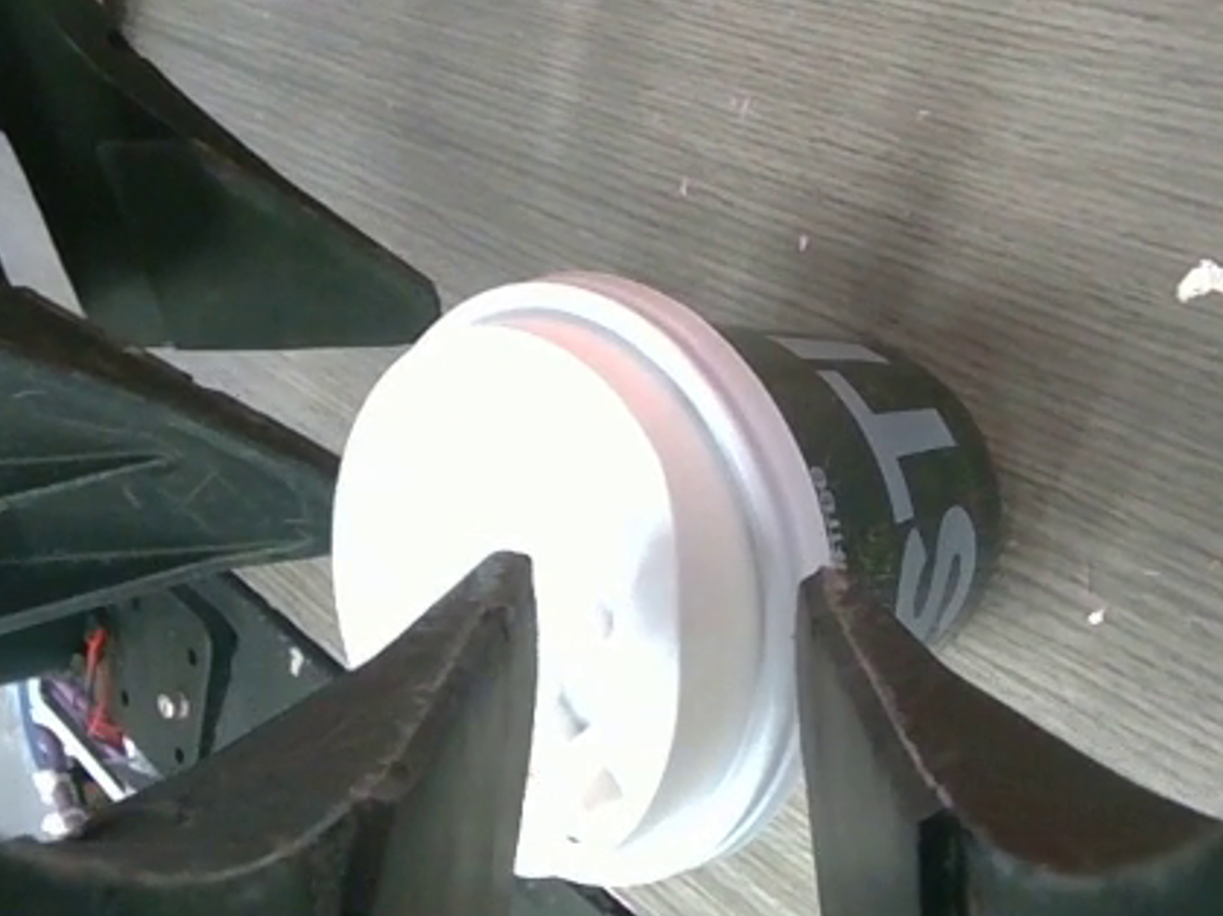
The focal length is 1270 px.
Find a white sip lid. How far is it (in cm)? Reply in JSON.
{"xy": [570, 436], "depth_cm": 16.5}
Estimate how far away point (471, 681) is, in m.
0.106
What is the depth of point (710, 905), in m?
0.300
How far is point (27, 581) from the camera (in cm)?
21.3
